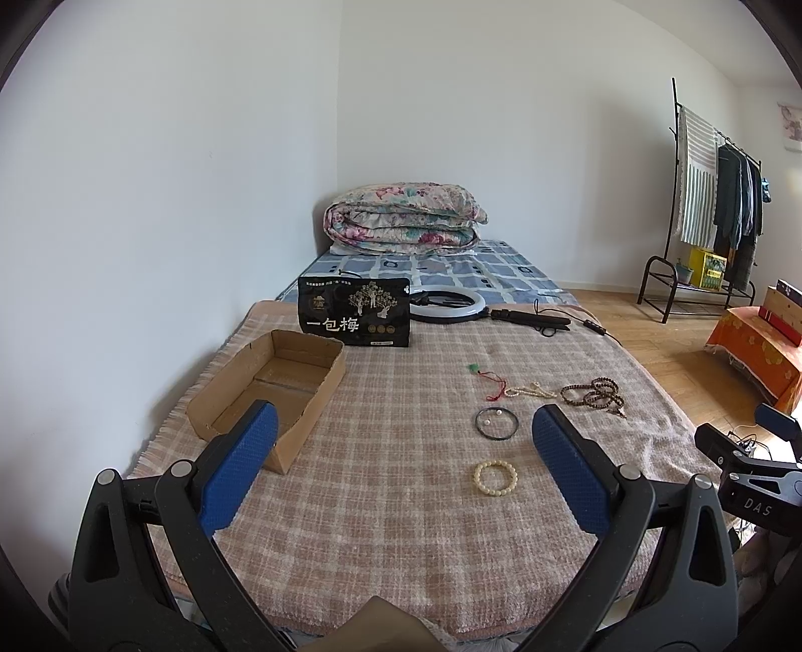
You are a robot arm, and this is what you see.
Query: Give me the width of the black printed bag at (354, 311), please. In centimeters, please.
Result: My estimate is 14.6 cm.
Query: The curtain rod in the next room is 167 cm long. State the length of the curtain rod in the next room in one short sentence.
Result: The curtain rod in the next room is 167 cm long.
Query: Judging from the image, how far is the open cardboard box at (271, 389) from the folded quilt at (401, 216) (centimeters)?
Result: It's about 106.4 cm.
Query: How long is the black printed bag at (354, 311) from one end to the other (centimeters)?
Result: Approximately 24.3 cm.
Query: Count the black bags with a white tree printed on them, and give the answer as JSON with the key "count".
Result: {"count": 1}
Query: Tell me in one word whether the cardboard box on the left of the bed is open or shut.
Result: Open
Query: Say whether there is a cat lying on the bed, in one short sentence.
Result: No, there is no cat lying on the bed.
